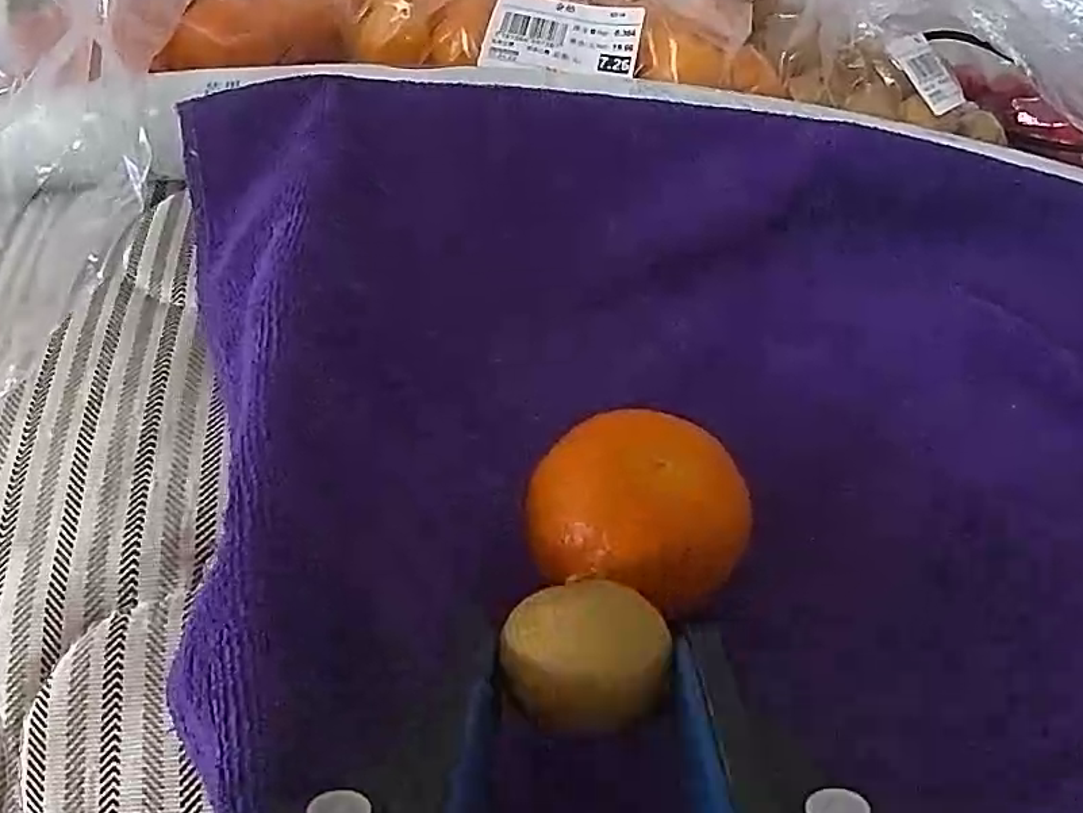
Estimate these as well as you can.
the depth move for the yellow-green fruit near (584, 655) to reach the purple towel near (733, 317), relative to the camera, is farther
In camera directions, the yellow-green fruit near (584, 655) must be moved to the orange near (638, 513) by 9 millimeters to the right, 17 millimeters up and 28 millimeters forward.
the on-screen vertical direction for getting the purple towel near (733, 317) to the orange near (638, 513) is down
